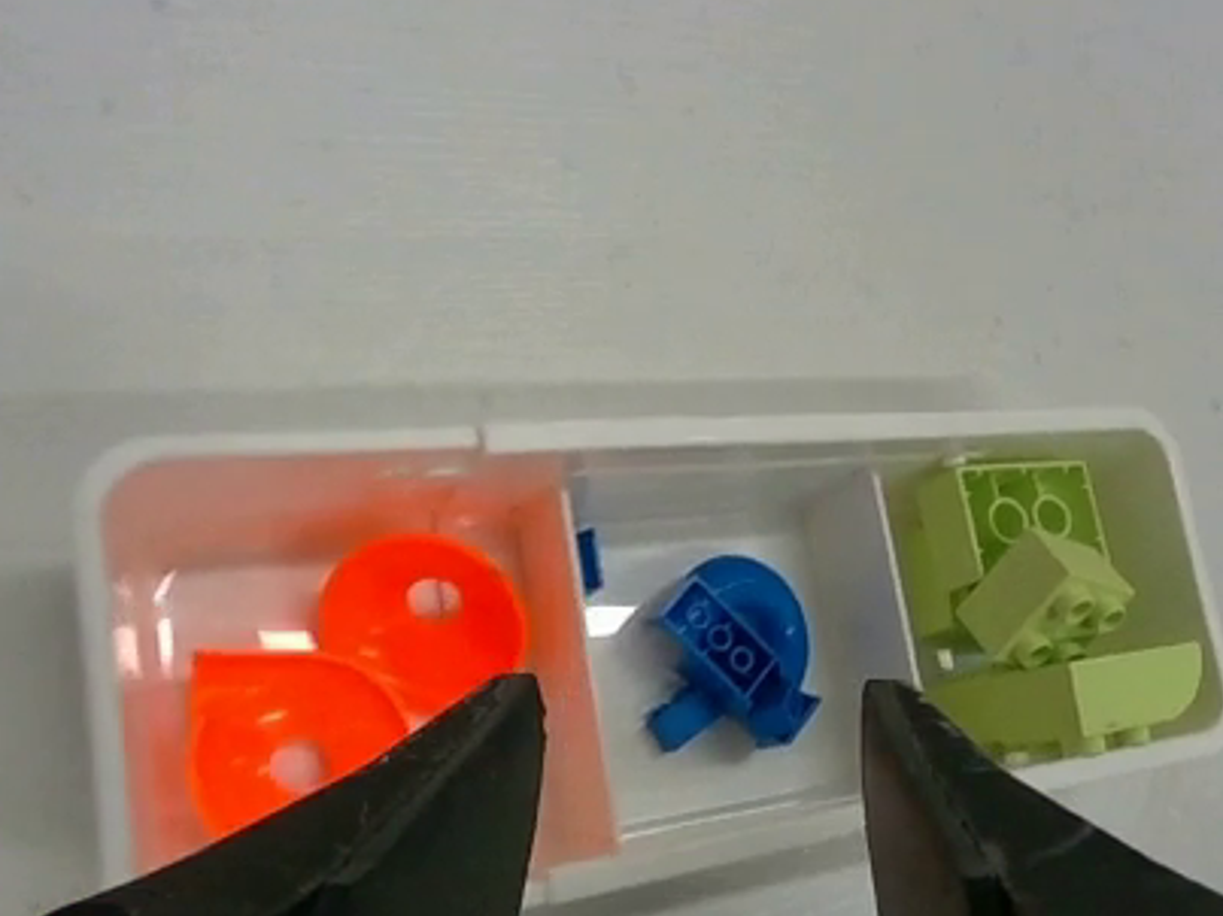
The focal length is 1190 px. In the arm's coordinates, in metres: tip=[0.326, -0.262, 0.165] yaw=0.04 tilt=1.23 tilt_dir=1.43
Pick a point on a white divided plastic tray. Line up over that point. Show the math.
White divided plastic tray: pixel (213, 535)
Where the gripper would land: (449, 819)
Offset right in the image ≈ -0.060 m
Offset up in the image ≈ 0.057 m
Image right, in the arm's axes = (cos(yaw), sin(yaw)) = (cos(0.04), sin(0.04)) = (0.999, 0.040)
Image up, in the arm's axes = (-sin(yaw), cos(yaw)) = (-0.040, 0.999)
Move = offset right × image right + offset up × image up = -0.060 × (0.999, 0.040) + 0.057 × (-0.040, 0.999) = (-0.062, 0.055) m
New position = tip + move = (0.326, -0.262) + (-0.062, 0.055) = (0.264, -0.207) m
Length of the move = √((-0.062)² + 0.055²) = 0.083 m
Lined up before moving (within 0.02 m)? 0.083 ≥ 0.02, so no
